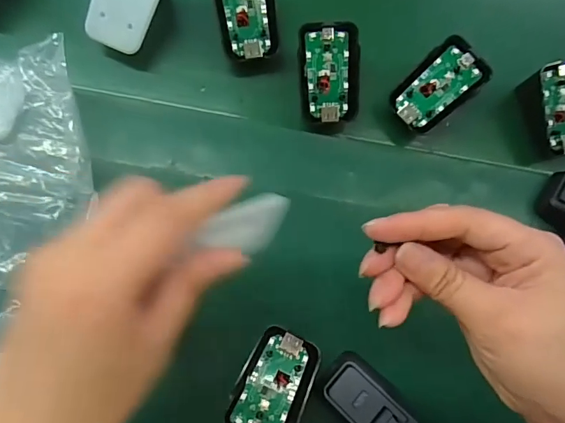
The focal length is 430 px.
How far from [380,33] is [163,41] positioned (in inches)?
12.67

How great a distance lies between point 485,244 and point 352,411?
149 millimetres

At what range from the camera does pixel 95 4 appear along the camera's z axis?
0.300m

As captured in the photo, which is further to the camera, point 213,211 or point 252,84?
point 252,84

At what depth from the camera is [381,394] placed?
11.18 inches

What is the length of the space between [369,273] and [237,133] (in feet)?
0.535

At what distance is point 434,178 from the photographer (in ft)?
1.092

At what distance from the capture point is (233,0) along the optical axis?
12.25 inches

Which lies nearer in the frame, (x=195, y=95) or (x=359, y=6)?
(x=195, y=95)

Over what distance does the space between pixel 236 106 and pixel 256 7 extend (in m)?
0.071

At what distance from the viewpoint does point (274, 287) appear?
1.057 feet

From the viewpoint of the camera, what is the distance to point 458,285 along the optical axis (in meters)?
0.204

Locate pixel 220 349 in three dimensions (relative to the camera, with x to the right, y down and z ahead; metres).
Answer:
(-0.044, 0.099, 0.313)

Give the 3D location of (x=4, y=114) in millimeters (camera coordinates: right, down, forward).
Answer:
(-186, -65, 291)

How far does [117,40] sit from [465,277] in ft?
0.886

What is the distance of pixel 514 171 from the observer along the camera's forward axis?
1.134ft

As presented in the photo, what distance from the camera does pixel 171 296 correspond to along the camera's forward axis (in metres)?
0.182

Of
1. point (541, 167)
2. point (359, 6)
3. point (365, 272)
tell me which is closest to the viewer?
point (365, 272)

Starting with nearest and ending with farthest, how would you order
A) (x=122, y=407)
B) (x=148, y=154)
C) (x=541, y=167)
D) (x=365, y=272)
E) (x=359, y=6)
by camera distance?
(x=122, y=407) < (x=365, y=272) < (x=148, y=154) < (x=541, y=167) < (x=359, y=6)

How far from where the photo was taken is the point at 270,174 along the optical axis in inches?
12.55

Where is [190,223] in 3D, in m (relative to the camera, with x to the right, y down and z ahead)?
(-0.038, 0.005, 0.181)

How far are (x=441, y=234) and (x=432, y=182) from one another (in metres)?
0.140

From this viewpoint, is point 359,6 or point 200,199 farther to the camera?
point 359,6
